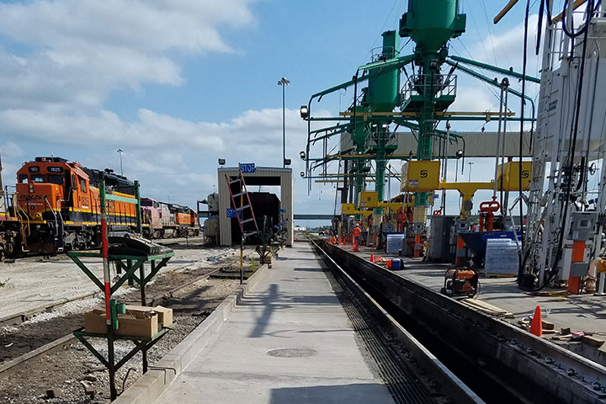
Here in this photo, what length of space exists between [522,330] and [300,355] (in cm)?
324

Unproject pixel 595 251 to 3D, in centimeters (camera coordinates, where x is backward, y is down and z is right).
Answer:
(-896, 122, 724)

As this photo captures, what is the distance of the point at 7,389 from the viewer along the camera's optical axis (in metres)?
3.93

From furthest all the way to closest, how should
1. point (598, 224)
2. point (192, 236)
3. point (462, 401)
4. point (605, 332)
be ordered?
point (192, 236)
point (598, 224)
point (605, 332)
point (462, 401)

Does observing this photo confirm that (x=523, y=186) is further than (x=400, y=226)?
No

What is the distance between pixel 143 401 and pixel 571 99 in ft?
36.4

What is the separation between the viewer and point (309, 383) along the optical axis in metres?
4.18

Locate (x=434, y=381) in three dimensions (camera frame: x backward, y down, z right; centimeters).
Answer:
(-427, 212, 155)

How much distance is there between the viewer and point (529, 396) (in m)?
4.84

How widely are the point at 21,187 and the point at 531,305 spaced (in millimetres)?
18688

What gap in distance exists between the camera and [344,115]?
23.7 m

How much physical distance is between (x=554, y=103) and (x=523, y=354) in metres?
7.47

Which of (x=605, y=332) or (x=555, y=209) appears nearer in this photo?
(x=605, y=332)

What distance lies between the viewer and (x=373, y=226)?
29.1m

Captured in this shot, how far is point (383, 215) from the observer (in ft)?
104

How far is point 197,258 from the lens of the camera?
728 inches

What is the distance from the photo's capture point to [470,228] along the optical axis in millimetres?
15516

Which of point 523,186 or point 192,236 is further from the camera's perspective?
point 192,236

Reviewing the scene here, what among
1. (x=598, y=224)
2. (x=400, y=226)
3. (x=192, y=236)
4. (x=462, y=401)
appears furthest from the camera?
(x=192, y=236)

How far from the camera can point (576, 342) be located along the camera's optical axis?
4859 mm

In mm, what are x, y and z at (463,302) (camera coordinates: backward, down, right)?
(-7195, 1999, 3187)

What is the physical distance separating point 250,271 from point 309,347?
8.75 m

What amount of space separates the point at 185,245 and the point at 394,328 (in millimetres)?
24502
